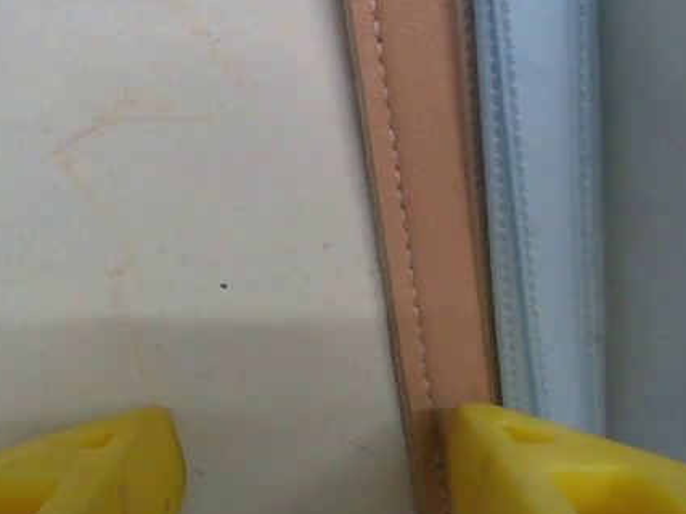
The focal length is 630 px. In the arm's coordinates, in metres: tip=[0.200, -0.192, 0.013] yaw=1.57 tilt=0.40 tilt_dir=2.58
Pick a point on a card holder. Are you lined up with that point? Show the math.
Card holder: pixel (416, 219)
Where the gripper would land: (307, 435)
Offset right in the image: about 0.015 m
Offset up in the image: about 0.033 m
Image right, in the arm's axes = (cos(yaw), sin(yaw)) = (cos(1.57), sin(1.57)) = (0.001, 1.000)
Image up, in the arm's axes = (-sin(yaw), cos(yaw)) = (-1.000, 0.001)
Move = offset right * image right + offset up * image up = 0.015 * (0.001, 1.000) + 0.033 * (-1.000, 0.001) = (-0.033, 0.015) m
Target = tip + move = (0.200, -0.192) + (-0.033, 0.015) = (0.167, -0.177) m
Distance to move = sqrt((-0.033)^2 + 0.015^2) = 0.036 m
Lined up (within 0.02 m)? 0.036 >= 0.02, so no
